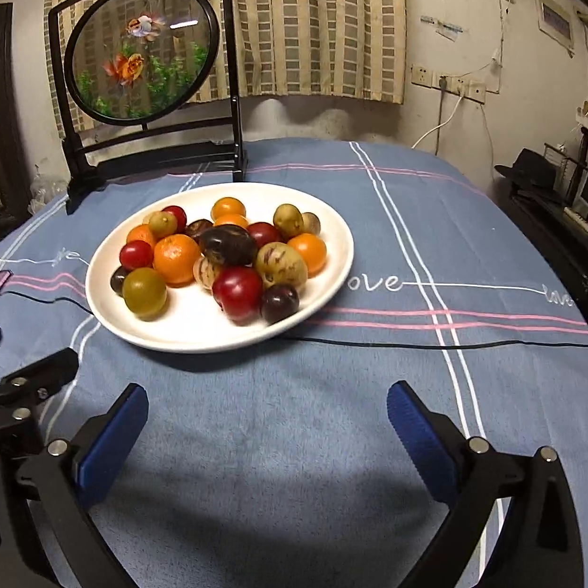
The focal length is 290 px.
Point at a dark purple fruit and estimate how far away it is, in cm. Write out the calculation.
Pixel: (279, 302)
Opposite edges: (260, 311), (297, 293)
Size in the image = sqrt((297 - 260)^2 + (311 - 293)^2) = 41 px
Physical size ≈ 2.8 cm
Distance = focal length * physical size / size in the image = 290 * 2.8 / 41 = 19.8 cm
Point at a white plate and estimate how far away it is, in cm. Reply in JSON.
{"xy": [193, 323], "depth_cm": 22.4}
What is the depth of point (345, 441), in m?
0.154
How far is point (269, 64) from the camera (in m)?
0.760
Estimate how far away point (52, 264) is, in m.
0.309
